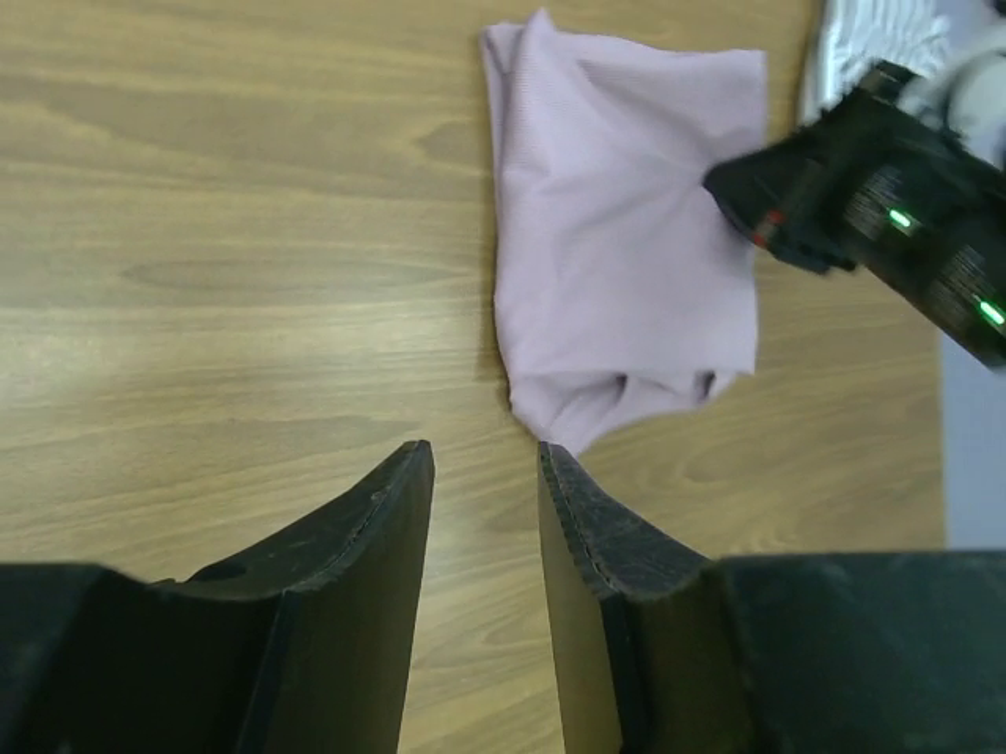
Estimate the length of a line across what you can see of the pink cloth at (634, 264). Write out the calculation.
Actual size ≈ 24.2 cm
Edge pixels: (623, 40), (642, 418)
Size in pixels = √((642 − 623)² + (418 − 40)²) = 378 px
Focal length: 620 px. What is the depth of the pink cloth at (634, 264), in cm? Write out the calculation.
Depth = focal length × actual size ÷ size in pixels = 620 × 24.2 ÷ 378 = 39.7 cm
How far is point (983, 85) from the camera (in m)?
0.276
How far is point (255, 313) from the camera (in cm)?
28.7
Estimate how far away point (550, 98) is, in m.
0.354
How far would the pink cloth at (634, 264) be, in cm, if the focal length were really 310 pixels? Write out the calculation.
Depth = focal length × actual size ÷ size in pixels = 310 × 24.2 ÷ 378 = 19.8 cm
